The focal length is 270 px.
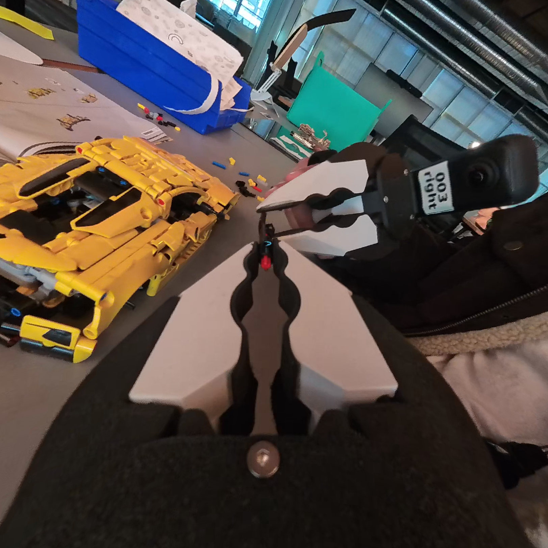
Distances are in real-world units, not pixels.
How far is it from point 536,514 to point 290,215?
275 mm

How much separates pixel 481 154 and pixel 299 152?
773 millimetres

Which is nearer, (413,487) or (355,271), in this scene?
(413,487)

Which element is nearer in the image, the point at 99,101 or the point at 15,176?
the point at 15,176

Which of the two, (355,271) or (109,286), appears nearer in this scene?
(109,286)

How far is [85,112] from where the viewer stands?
354 millimetres

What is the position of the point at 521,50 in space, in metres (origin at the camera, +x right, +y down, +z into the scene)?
(3.646, -3.311, 4.017)

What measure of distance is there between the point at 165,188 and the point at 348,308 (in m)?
0.169

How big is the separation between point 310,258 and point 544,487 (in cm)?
28.5

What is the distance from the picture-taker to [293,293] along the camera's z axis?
0.100 meters

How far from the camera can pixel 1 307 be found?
0.130 metres

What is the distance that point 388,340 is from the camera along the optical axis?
3.14 inches

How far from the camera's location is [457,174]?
0.674 ft

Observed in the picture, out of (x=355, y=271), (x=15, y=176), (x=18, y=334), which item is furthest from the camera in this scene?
(x=355, y=271)

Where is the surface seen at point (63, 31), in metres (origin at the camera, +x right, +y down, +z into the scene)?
(-0.436, -0.502, 0.548)

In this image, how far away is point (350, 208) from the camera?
0.229m

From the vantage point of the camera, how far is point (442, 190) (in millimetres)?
221

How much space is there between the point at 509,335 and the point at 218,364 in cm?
30.5

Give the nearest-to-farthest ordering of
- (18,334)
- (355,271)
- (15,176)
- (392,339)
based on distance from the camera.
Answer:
(392,339) → (18,334) → (15,176) → (355,271)

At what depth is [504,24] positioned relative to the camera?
12.674ft

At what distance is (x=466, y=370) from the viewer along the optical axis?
0.278 m

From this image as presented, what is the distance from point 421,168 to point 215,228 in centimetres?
21.9

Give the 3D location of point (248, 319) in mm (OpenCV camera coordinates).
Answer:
(-23, 40, 246)
